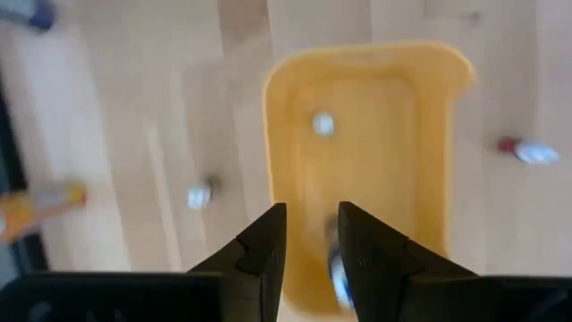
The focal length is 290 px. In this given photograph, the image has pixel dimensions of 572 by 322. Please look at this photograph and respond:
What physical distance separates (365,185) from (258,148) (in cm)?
11.2

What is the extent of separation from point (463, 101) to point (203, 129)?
0.825ft

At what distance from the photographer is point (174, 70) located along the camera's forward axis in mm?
285

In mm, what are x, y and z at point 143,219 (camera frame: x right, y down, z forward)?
(-156, 59, 309)

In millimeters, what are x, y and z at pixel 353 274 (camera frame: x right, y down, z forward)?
(20, 34, 88)

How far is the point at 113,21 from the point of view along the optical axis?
0.283 meters

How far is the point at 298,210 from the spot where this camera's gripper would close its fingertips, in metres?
0.180

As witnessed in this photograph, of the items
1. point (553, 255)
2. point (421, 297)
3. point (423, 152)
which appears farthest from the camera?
point (553, 255)

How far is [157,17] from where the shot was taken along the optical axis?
0.280 metres

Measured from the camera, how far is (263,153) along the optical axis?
290 millimetres

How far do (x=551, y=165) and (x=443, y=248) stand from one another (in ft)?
0.455

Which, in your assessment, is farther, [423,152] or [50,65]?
[50,65]

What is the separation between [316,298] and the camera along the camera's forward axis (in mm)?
236

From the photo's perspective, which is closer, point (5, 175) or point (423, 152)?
point (423, 152)

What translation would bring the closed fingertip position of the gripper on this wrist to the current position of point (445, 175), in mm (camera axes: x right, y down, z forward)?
(117, -10, 123)

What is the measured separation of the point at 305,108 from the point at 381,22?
0.343 ft

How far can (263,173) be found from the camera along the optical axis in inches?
11.55

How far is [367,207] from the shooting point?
28.6 centimetres

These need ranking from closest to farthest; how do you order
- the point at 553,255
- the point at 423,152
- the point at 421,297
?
the point at 421,297 < the point at 423,152 < the point at 553,255

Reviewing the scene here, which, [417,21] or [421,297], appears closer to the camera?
[421,297]

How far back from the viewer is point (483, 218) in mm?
281

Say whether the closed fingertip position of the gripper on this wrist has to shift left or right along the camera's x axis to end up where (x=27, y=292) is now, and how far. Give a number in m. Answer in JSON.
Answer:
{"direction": "left", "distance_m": 0.041}

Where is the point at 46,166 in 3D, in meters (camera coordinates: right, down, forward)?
(-0.263, 0.003, 0.310)

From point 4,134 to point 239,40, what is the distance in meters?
0.265

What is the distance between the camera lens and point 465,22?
25.9 cm

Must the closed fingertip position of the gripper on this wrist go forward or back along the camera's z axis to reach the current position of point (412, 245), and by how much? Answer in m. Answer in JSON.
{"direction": "back", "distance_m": 0.040}

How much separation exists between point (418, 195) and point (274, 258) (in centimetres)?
24.2
